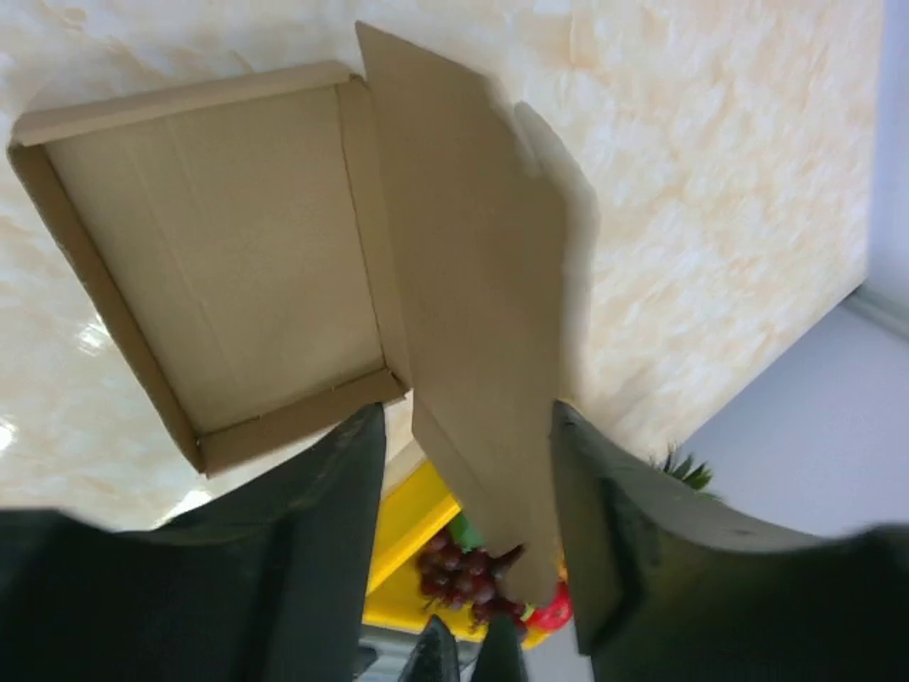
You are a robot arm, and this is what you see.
Considering the box @ (301, 245) and the yellow tray @ (421, 505), the one nearest the gripper tips turns out to be the box.
